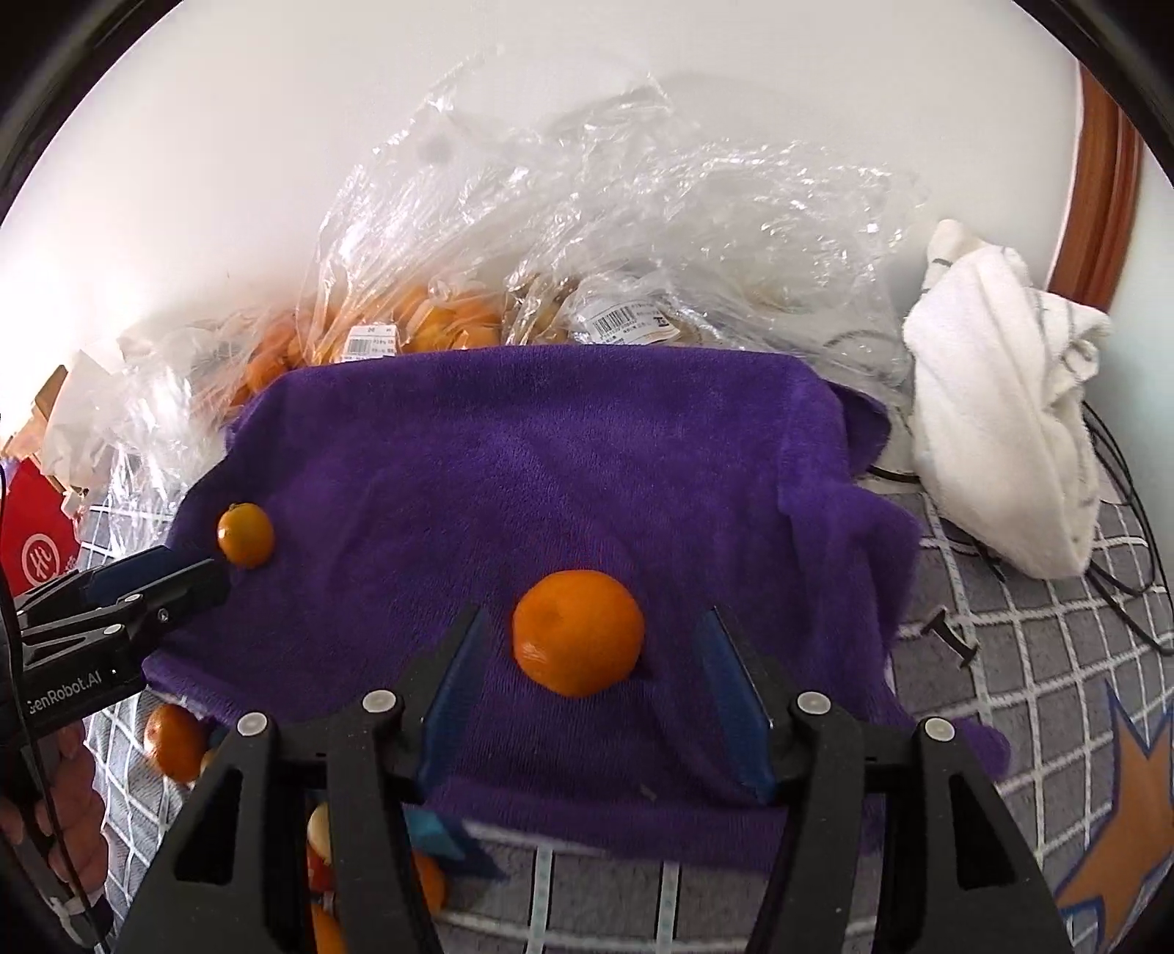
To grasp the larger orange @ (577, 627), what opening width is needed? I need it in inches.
1.6in
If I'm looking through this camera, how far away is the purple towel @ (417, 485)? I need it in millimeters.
217mm
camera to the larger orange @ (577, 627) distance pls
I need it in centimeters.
13.1cm
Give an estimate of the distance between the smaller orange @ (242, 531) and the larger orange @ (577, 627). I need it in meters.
0.181m
